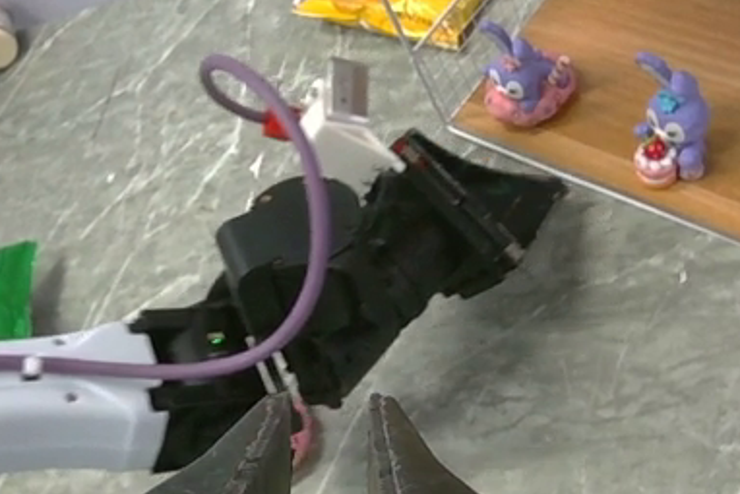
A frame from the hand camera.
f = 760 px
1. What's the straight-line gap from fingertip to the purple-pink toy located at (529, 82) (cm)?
40.7 cm.
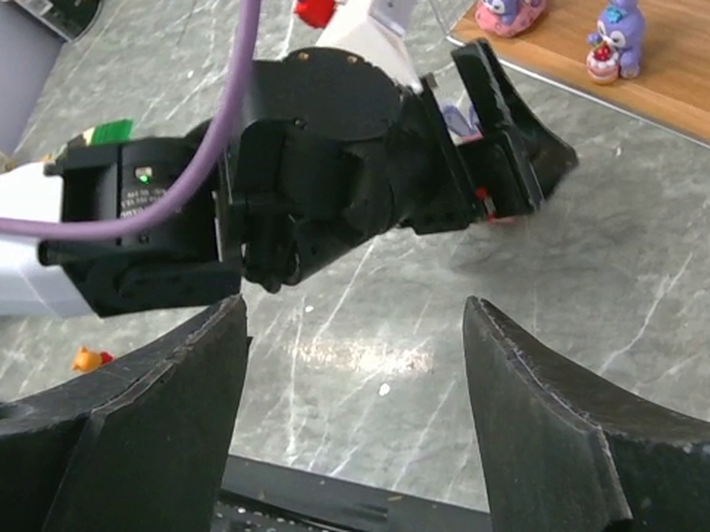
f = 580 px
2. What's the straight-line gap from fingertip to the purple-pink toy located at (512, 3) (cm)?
42.8 cm.
